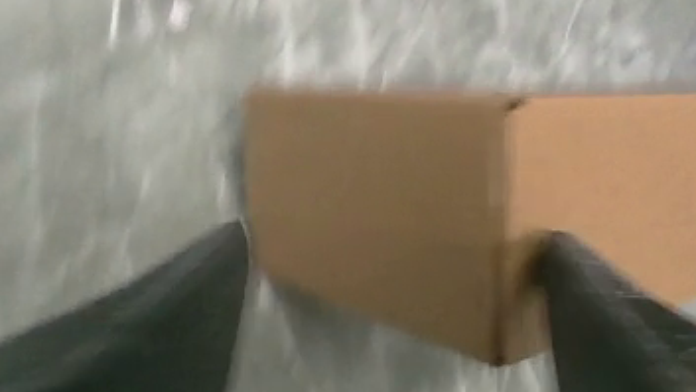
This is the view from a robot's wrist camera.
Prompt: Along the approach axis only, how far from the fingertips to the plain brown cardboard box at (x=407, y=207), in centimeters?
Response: 1.2 centimeters forward.

